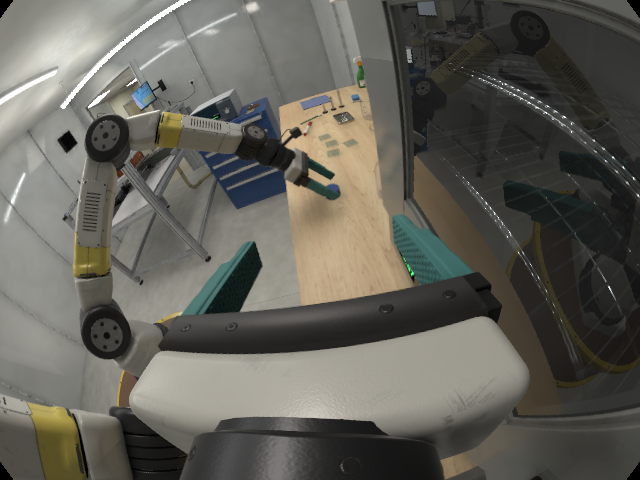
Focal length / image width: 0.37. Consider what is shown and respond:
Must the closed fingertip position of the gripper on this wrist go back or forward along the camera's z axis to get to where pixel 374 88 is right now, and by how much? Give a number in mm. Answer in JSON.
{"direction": "forward", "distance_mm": 58}

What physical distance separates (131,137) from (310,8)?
316.5 centimetres

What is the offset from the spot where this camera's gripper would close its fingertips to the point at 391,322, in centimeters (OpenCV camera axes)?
(1.6, 2.1, -12.6)

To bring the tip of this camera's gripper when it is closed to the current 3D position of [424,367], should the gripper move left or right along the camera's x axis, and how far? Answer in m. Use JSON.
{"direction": "right", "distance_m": 0.019}

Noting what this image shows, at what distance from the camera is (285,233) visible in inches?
75.24

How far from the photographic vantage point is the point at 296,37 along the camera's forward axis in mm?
2230

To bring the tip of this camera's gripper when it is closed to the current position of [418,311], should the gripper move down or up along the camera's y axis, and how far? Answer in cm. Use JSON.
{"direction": "down", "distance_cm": 1.9}

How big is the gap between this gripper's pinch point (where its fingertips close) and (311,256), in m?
0.399

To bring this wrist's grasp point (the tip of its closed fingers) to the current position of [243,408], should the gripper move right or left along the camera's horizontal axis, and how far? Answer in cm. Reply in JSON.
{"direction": "left", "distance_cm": 2.1}

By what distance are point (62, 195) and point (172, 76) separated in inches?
88.40

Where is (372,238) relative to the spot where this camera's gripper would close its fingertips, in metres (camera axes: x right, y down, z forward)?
(0.125, -0.005, 0.381)

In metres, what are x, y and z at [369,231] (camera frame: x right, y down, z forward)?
(0.125, -0.021, 0.583)

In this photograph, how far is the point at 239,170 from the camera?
1948 mm

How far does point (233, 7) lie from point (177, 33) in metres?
0.799

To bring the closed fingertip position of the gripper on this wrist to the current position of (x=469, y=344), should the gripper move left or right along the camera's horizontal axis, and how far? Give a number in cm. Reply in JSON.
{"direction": "right", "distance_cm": 3.2}

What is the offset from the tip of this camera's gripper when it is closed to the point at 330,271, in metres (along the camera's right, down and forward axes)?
(0.021, 0.071, 0.355)

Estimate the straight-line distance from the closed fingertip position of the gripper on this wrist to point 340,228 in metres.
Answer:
0.432

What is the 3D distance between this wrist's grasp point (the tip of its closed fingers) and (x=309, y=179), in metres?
0.425

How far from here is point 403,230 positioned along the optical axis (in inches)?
5.82

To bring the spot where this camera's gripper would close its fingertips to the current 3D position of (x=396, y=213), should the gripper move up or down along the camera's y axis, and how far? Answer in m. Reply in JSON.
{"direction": "up", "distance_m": 0.044}
